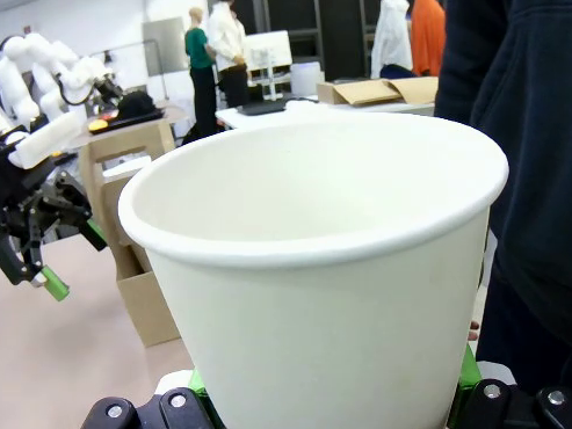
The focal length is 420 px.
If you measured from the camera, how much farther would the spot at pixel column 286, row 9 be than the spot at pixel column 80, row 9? Just about 3 feet.
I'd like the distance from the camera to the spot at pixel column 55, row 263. It's roughly 2 feet from the lens.
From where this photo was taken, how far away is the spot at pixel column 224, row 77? That's 13 feet.
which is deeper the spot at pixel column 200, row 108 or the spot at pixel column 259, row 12 the spot at pixel column 259, row 12
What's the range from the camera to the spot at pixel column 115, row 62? 18 feet, roughly.
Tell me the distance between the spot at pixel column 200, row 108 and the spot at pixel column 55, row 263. The distance is about 13 feet.
